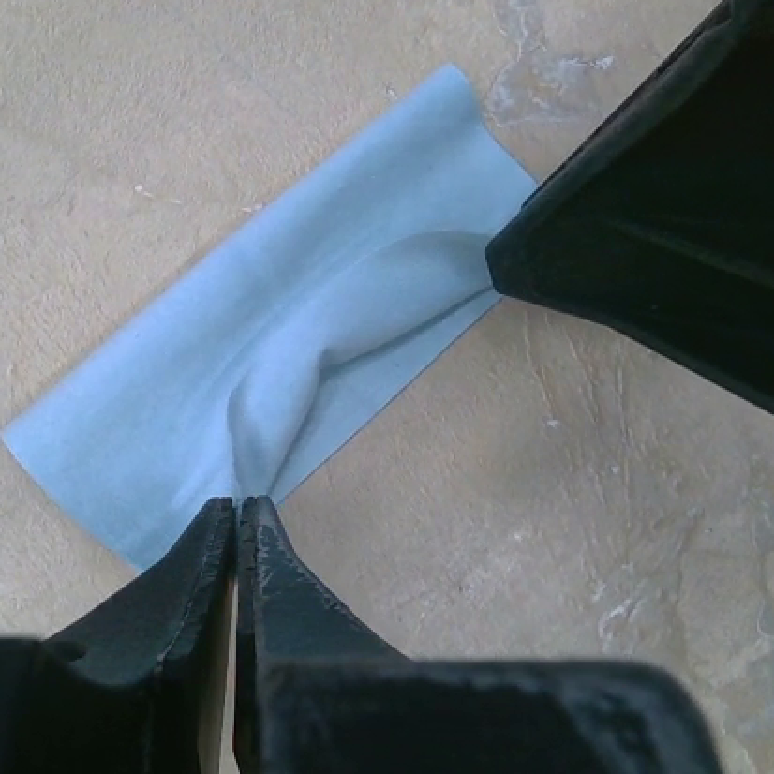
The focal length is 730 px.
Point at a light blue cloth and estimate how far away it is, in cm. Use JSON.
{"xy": [280, 345], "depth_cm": 16.9}
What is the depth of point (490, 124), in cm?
18.4
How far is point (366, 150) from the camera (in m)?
0.176
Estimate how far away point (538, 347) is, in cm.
18.2
